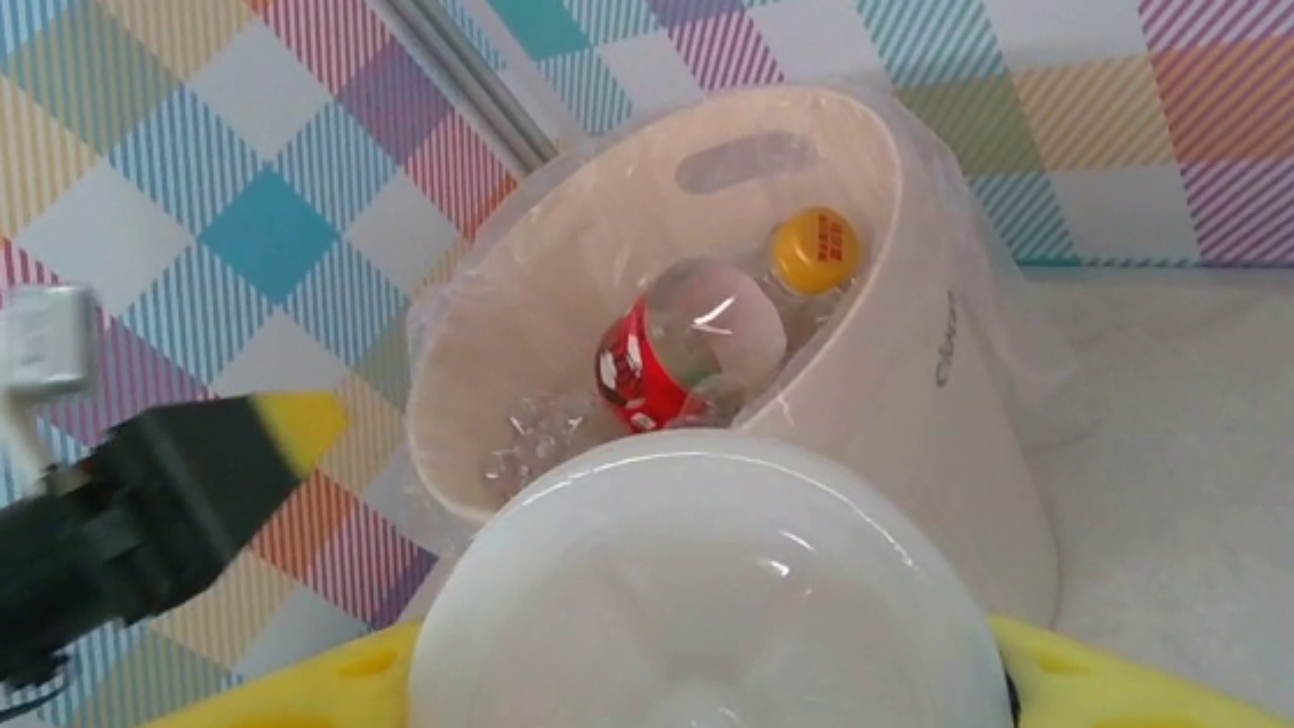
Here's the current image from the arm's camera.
Give your best guess for how wide the orange cap at pixel [815, 244] is.

roughly 3.3 centimetres

Find the depth of the orange cap at pixel [815, 244].

It's roughly 32.7 centimetres from the lens.

Which of the white cap at pixel [701, 661] and the bin at pixel [893, 395] is the camera farther from?

The bin is deeper.

How distant is the white cap at pixel [701, 661] from the bin at pixel [893, 395]?

I'd say 28.1 centimetres.

